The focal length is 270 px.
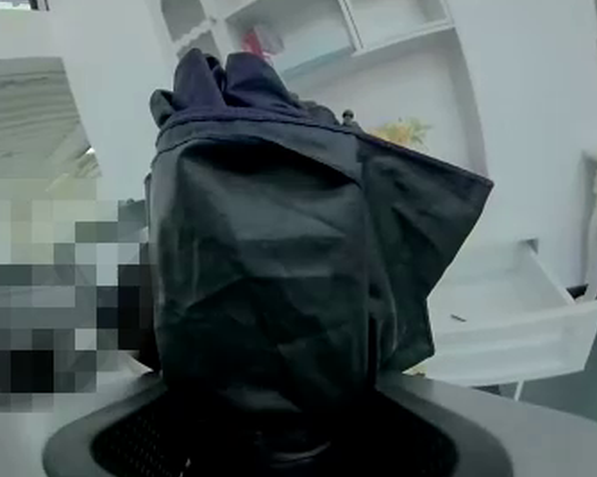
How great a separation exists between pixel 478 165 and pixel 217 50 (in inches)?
41.61

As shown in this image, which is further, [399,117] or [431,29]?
[399,117]

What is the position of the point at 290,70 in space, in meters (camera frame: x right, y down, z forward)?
(-0.021, -0.521, 0.757)

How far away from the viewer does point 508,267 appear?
1.886 ft

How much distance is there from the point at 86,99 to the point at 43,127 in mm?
1823

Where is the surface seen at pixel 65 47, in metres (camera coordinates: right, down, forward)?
(-1.614, -1.342, 1.262)

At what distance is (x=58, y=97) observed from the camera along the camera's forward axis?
189.2cm

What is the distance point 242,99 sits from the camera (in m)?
0.097

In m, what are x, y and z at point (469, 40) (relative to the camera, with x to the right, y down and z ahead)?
(0.510, -0.580, 0.619)

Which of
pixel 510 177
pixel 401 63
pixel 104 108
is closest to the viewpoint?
pixel 510 177

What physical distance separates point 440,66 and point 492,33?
10.45 inches

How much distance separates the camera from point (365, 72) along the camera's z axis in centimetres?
94.0

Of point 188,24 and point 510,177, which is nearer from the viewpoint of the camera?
point 510,177

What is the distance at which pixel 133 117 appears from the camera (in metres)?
1.328

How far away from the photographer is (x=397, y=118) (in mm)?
979

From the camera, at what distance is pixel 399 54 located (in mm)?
836

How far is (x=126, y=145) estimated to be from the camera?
4.701ft

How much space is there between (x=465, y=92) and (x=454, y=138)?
217 mm

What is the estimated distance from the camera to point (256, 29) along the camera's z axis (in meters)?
0.833

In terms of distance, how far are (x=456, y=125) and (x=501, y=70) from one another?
298 mm

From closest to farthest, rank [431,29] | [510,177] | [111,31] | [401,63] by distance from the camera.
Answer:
[431,29] → [510,177] → [401,63] → [111,31]

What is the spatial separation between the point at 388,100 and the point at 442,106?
208 millimetres

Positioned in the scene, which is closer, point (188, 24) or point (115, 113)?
point (188, 24)
